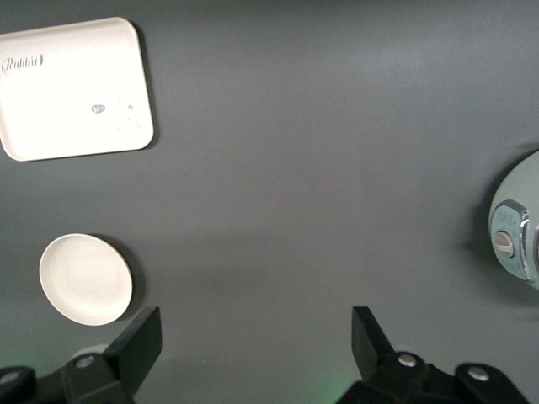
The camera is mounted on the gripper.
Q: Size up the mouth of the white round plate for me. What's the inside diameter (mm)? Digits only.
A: 181
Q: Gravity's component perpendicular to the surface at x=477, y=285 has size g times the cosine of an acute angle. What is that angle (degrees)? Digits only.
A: 0
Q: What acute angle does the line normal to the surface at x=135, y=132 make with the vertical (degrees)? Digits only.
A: 2
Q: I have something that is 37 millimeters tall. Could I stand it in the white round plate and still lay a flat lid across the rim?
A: no
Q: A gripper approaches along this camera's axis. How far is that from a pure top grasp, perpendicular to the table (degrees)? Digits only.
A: 14
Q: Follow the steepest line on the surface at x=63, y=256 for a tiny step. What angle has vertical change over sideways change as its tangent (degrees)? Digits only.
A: 18
